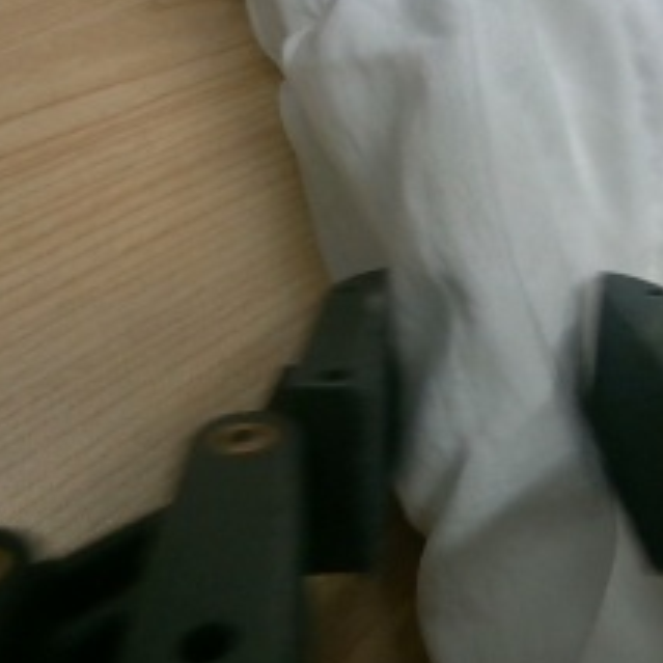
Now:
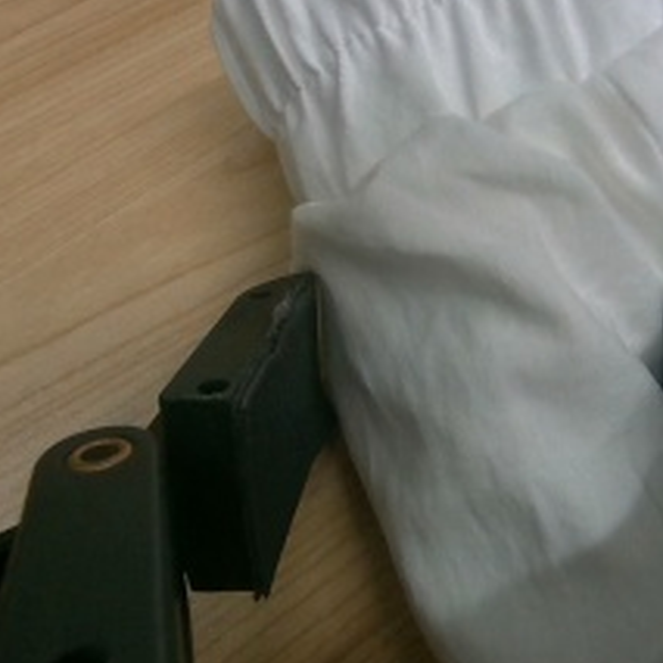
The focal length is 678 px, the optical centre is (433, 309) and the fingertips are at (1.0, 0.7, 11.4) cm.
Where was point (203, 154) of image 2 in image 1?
out of view
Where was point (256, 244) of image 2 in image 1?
[181, 67]
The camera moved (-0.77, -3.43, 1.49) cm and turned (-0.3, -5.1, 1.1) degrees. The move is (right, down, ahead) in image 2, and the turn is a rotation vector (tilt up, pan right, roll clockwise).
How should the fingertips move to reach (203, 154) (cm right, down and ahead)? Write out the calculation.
Same point in image 1: out of view, so can't triangulate
Depth: about 13.2 cm
Right of the camera = (x - centre x) * depth / focal length = (203 - 433) * 13.2 / 678 = -4.5 cm
Down from the camera = (y - centre y) * depth / focal length = (154 - 309) * 13.2 / 678 = -3.0 cm
Offset = (right, down, depth) - fingertips = (-4.5, -3.0, 13.2) - (1.0, 0.7, 11.4) = (-5.5, -3.7, 1.8) cm
If I closed now, would that point be between the fingertips? no
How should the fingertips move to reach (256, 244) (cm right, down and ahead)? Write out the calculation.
Same point in image 1: (181, 67)
Lens distortion: small
Corrected for the turn = (181, 67) rotated by (0.3, 5.1, -1.1) degrees = (243, 74)
Disparity in y = 74 - 244 = -170 px
Pixels from centre = 74 - 309 = -235 px
Depth = (focal length * move down - pixels from centre * move ahead) / disparity = (678 * (-3.43) - (-235) * 1.49) / (-170) = (-2325.54 - (-350.15)) / (-170) = -1975.39 / (-170) = 11.6 cm
Right of the camera = (x - centre x) * depth / focal length = (256 - 433) * 11.6 / 678 = -3.0 cm
Down from the camera = (y - centre y) * depth / focal length = (244 - 309) * 11.6 / 678 = -1.1 cm
Offset = (right, down, depth) - fingertips = (-3.0, -1.1, 11.6) - (1.0, 0.7, 11.4) = (-4.0, -1.8, 0.2) cm
If I closed now, would that point be between the fingertips? maybe
